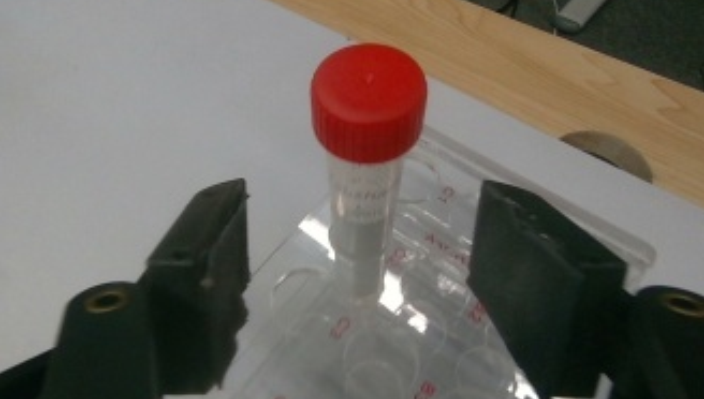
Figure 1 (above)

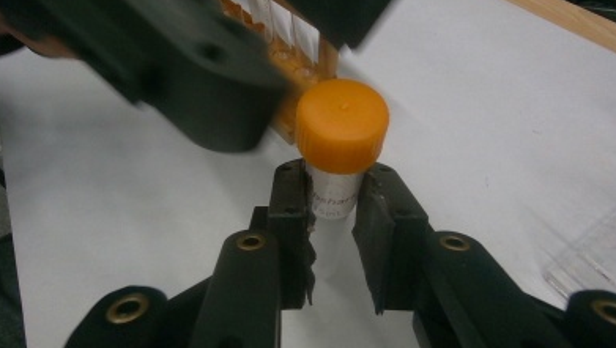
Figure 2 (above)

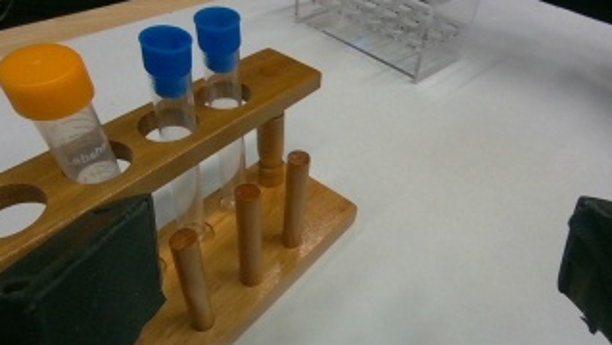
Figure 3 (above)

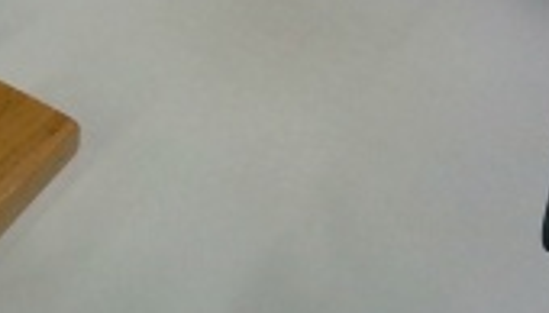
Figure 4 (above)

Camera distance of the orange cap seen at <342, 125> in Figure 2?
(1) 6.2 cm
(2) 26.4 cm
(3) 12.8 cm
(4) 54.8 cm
(1) 6.2 cm
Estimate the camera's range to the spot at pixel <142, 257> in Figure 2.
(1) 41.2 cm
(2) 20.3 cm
(2) 20.3 cm
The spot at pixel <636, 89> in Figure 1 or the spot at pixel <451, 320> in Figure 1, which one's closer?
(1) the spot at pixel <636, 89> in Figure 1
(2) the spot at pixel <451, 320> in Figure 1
(2) the spot at pixel <451, 320> in Figure 1
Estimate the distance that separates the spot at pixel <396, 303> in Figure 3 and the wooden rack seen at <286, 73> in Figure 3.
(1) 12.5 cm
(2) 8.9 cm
(1) 12.5 cm
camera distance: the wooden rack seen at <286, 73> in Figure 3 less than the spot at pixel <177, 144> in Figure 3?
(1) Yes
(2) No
(2) No
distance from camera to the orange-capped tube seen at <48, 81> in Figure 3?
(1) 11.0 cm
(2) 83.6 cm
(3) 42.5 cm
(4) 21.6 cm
(1) 11.0 cm
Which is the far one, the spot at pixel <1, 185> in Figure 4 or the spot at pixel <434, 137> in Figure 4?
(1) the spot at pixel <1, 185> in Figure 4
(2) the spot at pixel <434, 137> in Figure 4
(2) the spot at pixel <434, 137> in Figure 4
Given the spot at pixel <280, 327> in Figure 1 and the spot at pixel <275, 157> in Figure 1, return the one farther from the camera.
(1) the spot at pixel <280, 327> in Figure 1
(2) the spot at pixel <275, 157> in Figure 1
(2) the spot at pixel <275, 157> in Figure 1
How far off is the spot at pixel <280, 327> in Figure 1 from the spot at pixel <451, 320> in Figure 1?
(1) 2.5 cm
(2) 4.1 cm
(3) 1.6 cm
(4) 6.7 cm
(4) 6.7 cm
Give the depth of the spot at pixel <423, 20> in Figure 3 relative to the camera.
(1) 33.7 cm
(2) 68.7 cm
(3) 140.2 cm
(1) 33.7 cm
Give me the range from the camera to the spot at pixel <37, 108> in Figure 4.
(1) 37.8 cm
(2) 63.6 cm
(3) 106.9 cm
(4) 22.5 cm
(4) 22.5 cm
